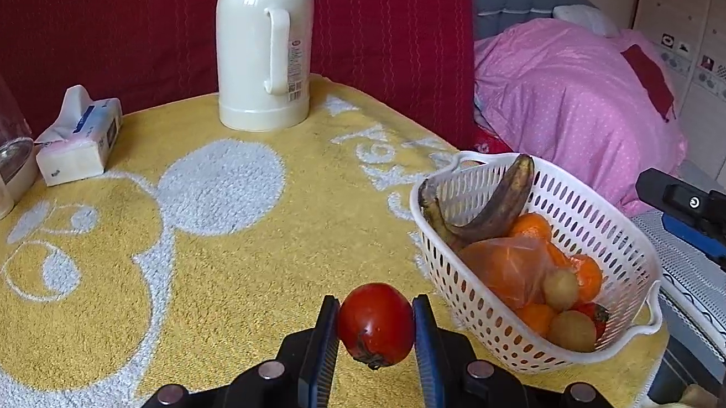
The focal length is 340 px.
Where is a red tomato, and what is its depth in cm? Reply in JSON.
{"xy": [377, 328], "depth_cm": 10.5}
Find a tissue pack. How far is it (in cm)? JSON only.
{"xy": [97, 124], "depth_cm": 29.2}
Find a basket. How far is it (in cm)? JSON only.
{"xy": [586, 224], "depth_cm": 24.9}
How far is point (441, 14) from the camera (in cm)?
101.7
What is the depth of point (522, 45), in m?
1.264
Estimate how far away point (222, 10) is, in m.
0.314
